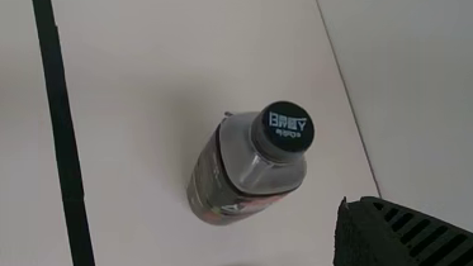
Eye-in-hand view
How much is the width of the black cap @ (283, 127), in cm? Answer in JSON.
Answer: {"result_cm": 4}
